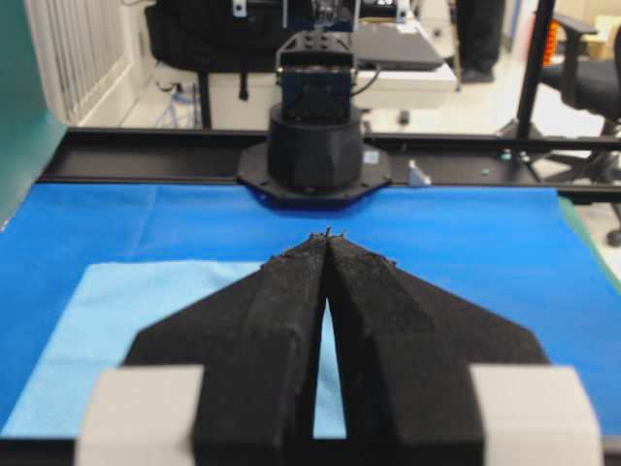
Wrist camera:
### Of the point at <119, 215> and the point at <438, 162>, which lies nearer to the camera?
the point at <119, 215>

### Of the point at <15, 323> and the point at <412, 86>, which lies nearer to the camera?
the point at <15, 323>

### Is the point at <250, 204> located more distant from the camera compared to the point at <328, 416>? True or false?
true

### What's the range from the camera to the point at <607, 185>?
0.854 m

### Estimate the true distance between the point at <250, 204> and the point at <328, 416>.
0.367 m

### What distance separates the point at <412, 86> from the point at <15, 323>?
1.009 m

